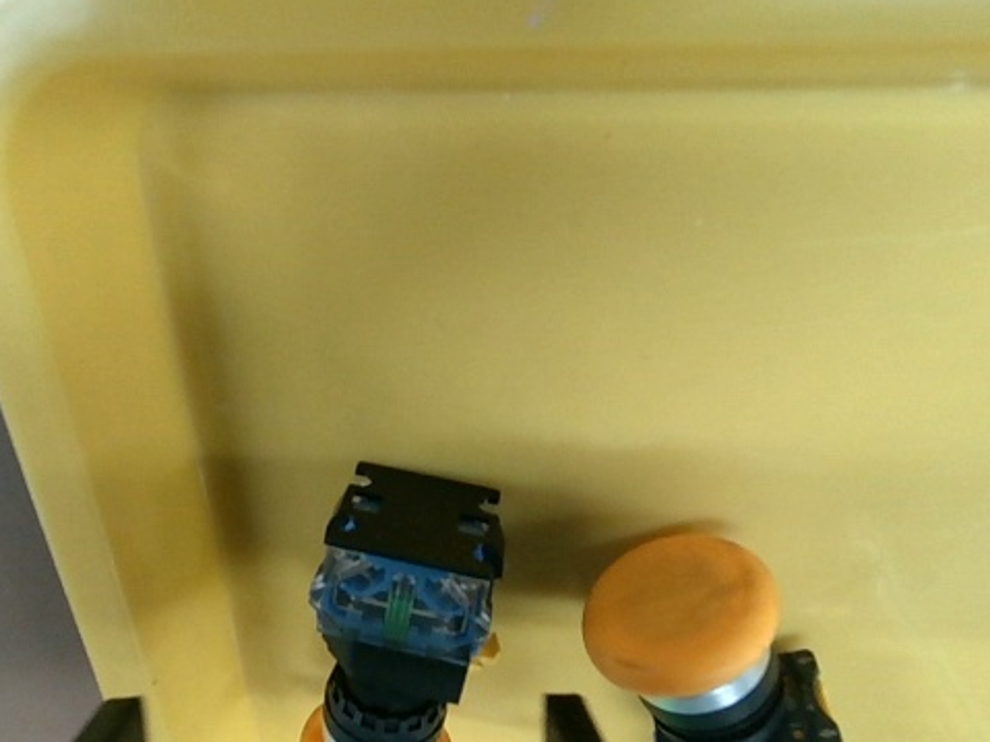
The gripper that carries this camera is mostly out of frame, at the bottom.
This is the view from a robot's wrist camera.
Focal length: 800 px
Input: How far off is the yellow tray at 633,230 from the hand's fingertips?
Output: 11.1 cm.
